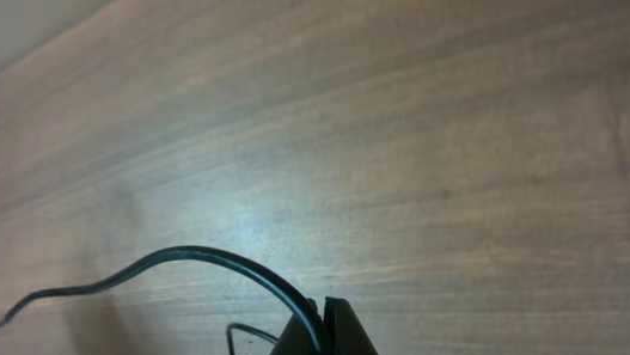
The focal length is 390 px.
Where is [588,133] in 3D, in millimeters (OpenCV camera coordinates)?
(160, -26, 219)

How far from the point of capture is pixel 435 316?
239 mm

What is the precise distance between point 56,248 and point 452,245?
0.439 meters

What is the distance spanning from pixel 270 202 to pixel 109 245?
20.5cm

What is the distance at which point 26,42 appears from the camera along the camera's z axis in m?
0.595

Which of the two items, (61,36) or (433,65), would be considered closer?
(433,65)

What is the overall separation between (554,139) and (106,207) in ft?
1.378

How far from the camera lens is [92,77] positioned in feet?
1.628

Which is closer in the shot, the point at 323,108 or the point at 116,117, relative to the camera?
the point at 323,108

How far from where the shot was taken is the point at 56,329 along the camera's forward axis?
42.0 cm

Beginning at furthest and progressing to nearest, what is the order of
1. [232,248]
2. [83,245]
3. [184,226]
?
1. [83,245]
2. [184,226]
3. [232,248]

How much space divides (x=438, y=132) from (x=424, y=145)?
0.012 metres

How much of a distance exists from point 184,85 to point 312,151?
0.180 meters

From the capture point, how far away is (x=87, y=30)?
52.9cm

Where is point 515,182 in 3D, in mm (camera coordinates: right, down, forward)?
(123, 3, 233)

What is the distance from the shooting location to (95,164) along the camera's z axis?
452 millimetres

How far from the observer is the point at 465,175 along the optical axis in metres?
0.248

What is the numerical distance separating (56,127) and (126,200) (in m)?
0.195

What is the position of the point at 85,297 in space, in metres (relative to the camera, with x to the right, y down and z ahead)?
(-0.238, 0.124, 0.408)

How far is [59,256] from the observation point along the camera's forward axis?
44.7 centimetres

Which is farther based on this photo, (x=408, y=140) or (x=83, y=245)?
(x=83, y=245)

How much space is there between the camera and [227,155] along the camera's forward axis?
35.3 centimetres

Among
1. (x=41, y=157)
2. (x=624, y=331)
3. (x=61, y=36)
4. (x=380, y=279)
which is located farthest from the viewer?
(x=61, y=36)
